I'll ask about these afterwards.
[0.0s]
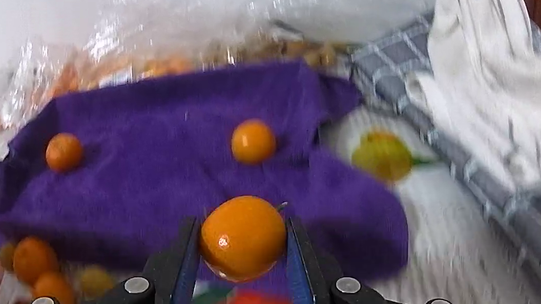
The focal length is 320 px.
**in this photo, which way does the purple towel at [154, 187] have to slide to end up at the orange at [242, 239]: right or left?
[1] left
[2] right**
2

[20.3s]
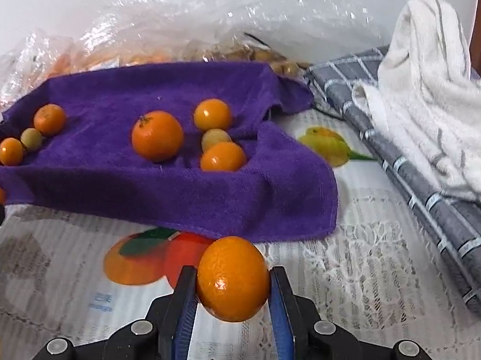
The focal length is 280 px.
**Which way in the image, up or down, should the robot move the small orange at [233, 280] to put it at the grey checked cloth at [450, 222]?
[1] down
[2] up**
2

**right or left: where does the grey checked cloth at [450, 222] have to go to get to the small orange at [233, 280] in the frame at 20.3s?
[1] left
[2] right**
1

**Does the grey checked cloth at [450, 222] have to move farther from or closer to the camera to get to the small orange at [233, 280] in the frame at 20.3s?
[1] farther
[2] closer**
2

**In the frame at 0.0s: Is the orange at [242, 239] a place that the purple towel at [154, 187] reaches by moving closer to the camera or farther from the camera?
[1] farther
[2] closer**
2

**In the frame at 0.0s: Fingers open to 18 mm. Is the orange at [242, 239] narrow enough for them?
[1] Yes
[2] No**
2

